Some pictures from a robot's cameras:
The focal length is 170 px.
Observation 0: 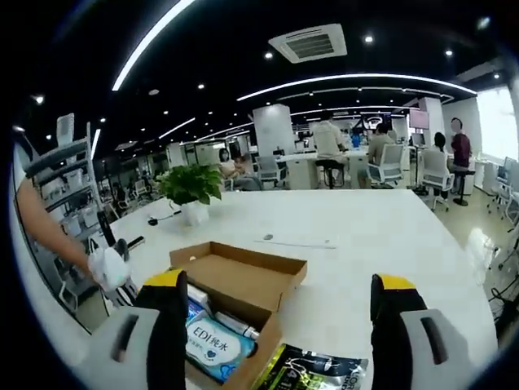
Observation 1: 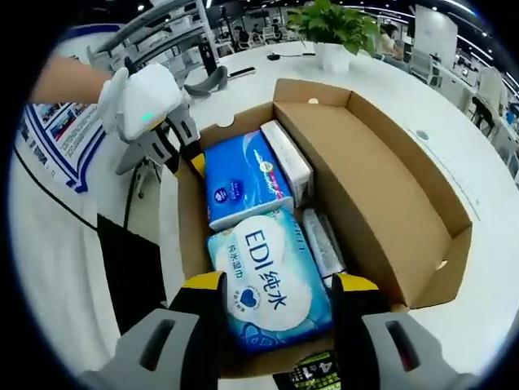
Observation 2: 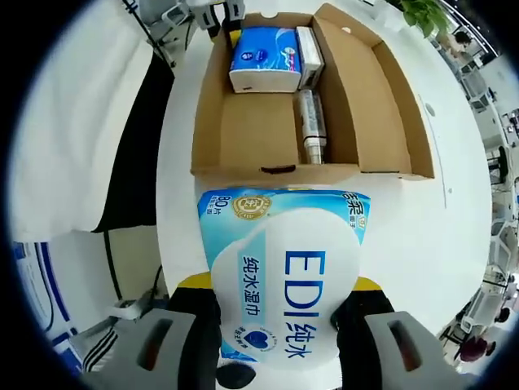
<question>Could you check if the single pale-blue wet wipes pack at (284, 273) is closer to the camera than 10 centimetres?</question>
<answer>Yes</answer>
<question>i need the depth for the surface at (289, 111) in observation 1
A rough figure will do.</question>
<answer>21 centimetres</answer>
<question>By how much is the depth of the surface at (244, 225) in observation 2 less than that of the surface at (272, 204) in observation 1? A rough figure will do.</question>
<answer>11 centimetres</answer>
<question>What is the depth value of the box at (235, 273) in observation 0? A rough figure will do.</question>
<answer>38 centimetres</answer>
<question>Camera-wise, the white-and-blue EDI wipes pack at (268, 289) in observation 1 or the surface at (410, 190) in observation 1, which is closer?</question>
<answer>The white-and-blue EDI wipes pack at (268, 289) in observation 1</answer>
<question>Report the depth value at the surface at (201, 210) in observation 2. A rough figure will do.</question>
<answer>8 centimetres</answer>
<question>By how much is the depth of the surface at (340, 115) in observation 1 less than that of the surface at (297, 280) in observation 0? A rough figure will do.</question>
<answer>5 centimetres</answer>
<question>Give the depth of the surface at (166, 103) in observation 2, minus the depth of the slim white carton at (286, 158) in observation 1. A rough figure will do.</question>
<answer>6 centimetres</answer>
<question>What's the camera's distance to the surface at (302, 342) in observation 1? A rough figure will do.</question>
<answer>11 centimetres</answer>
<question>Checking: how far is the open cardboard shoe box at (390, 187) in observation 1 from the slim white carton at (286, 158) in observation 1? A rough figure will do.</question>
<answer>12 centimetres</answer>
